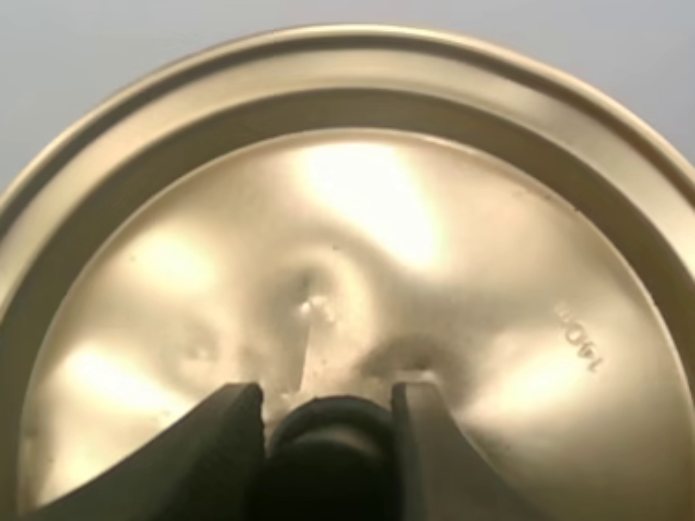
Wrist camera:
The straight-line distance between the gold lid at x=355, y=272 and the surface at x=6, y=285 is 7.0 centimetres.
The camera depth at the gold lid at x=355, y=272 is 14.7 centimetres.
From the surface at x=684, y=21 to the surface at x=438, y=494 it is 47.8 centimetres.
Seen from the camera, the surface at x=6, y=285 lies at a depth of 15.0 centimetres.
